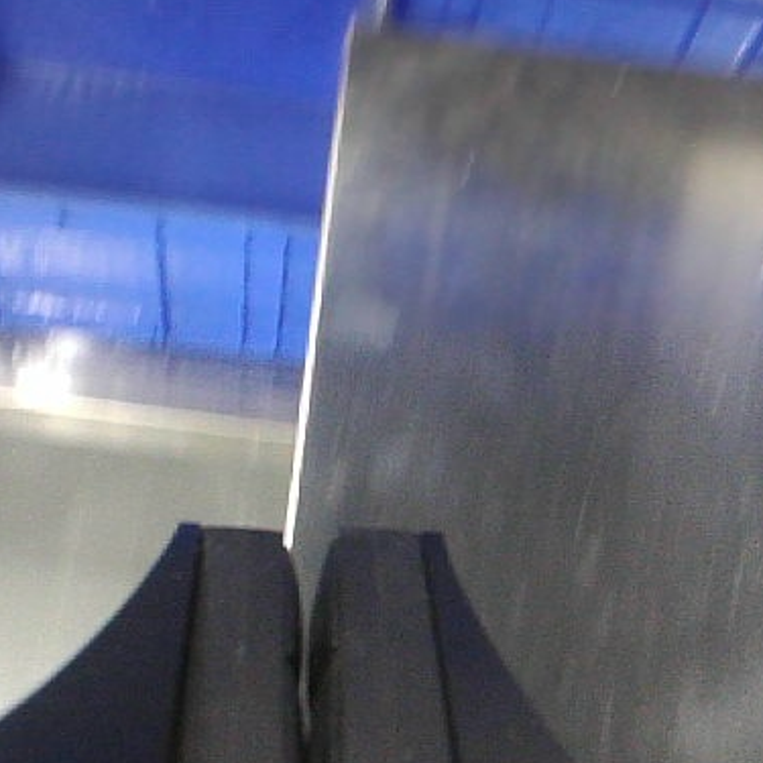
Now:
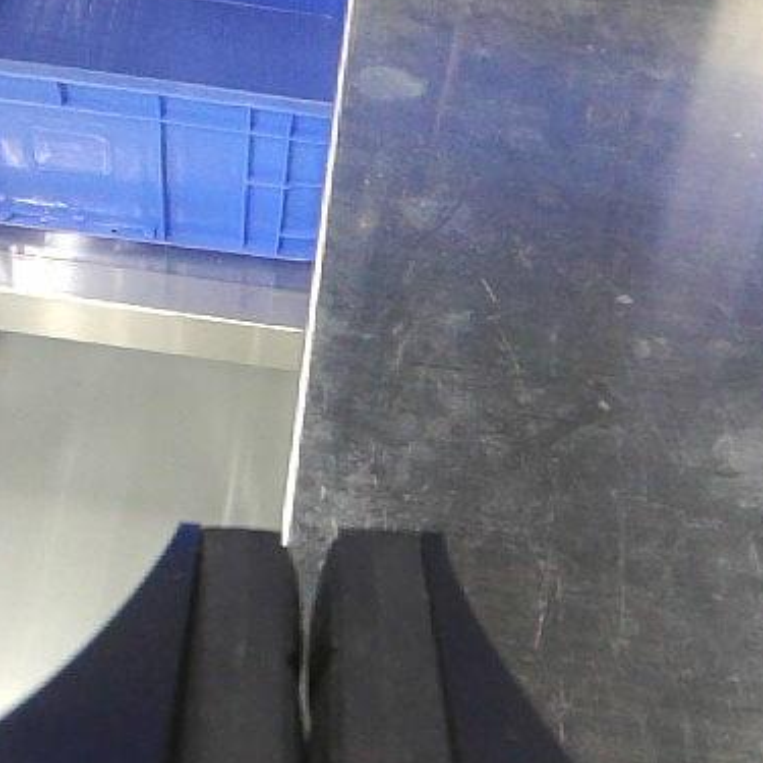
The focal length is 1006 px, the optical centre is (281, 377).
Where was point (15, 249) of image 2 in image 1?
[17, 350]
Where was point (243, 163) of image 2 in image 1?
[240, 269]
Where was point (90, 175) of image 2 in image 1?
[90, 282]
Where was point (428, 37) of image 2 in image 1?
[403, 249]
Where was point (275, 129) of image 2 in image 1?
[271, 241]
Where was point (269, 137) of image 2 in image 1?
[266, 248]
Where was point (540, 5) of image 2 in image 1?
[512, 209]
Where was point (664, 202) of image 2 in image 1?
[630, 430]
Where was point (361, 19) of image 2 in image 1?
[338, 232]
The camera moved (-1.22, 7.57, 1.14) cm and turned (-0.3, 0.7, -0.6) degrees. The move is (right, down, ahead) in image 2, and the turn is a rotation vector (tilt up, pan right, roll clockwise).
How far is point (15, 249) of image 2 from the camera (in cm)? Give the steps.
Match in image 1: (17, 350)
Lens distortion: small
Without the rotation = (17, 350) rotated by (0.3, -0.7, 0.6) degrees = (4, 342)
Parallax in y = 342 - 249 = 93 px
Pixels from centre = 342 - 377 = -35 px
Depth = (focal length * move down - pixels from centre * move ahead) / parallax = (1006 * 7.57 - (-35) * 1.14) / 93 = (7615.42 - (-39.9)) / 93 = 7655.32 / 93 = 82.3 cm
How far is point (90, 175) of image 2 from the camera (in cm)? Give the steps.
Match in image 1: (90, 282)
Lens distortion: small
Without the rotation = (90, 282) rotated by (0.3, -0.7, 0.6) degrees = (78, 274)
Parallax in y = 274 - 175 = 99 px
Pixels from centre = 274 - 377 = -103 px
Depth = (focal length * move down - pixels from centre * move ahead) / parallax = (1006 * 7.57 - (-103) * 1.14) / 99 = (7615.42 - (-117.42)) / 99 = 7732.84 / 99 = 78.1 cm
